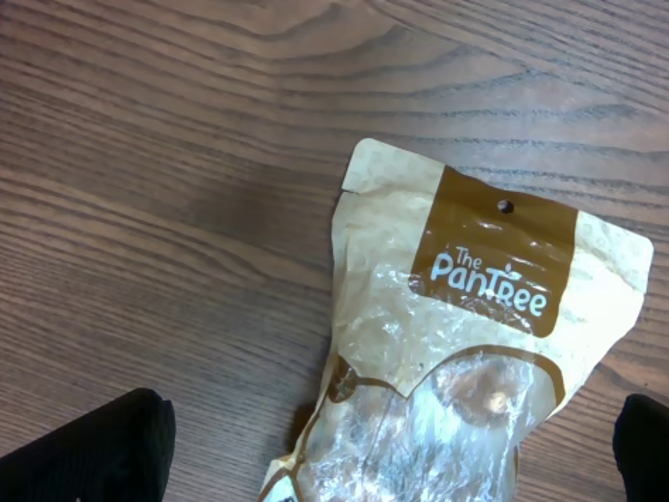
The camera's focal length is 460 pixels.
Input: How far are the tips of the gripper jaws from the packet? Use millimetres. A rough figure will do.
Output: 123 mm
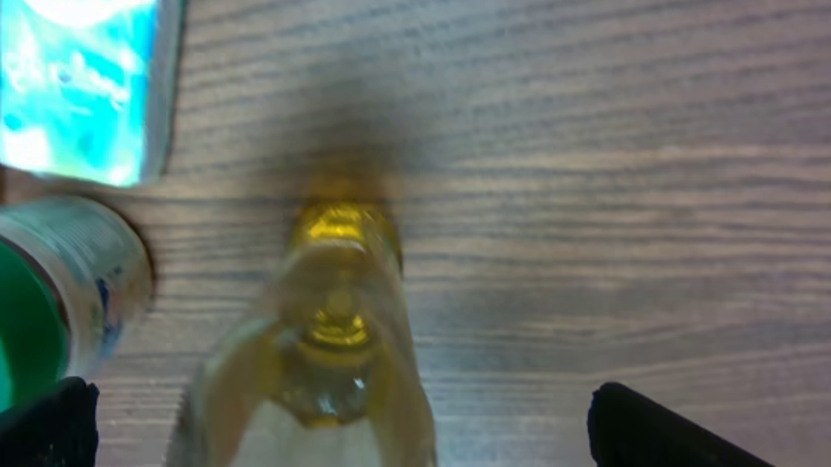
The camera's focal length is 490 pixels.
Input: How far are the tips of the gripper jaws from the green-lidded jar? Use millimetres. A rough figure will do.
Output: 98 mm
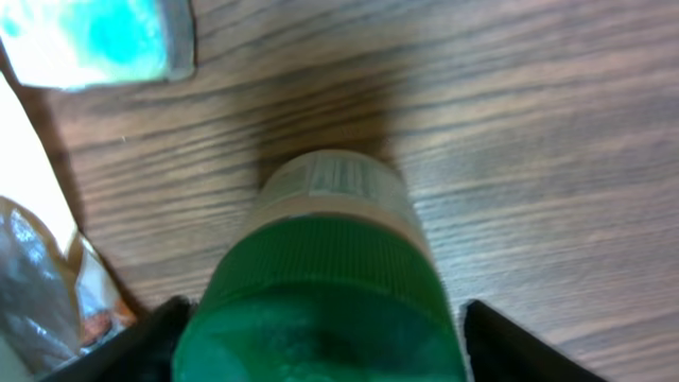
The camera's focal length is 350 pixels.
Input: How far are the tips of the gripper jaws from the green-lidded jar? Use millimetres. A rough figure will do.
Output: 37 mm
